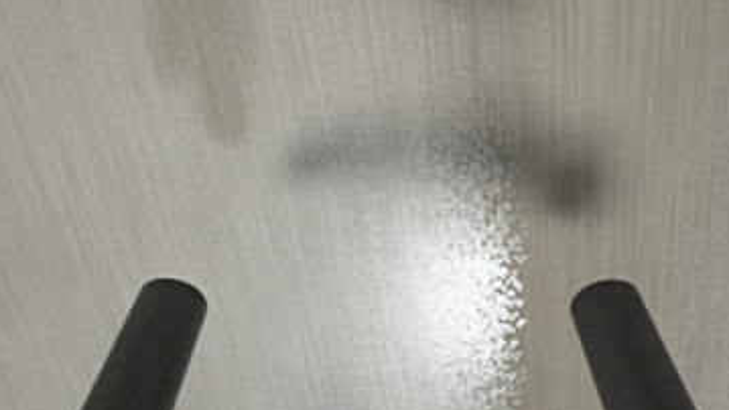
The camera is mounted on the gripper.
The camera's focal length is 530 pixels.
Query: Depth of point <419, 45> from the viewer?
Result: 12.3 cm.
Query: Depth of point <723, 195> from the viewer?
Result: 12.3 cm.
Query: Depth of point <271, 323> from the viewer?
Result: 16.7 cm.
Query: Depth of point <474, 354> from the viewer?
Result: 15.6 cm.
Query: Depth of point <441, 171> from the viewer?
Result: 13.5 cm.
